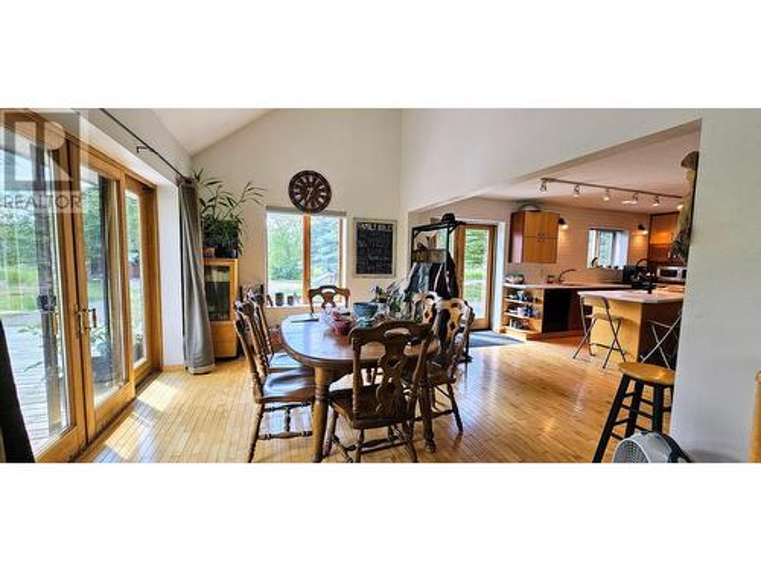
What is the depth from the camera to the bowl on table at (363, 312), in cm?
271.5
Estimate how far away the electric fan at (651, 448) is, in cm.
123.8
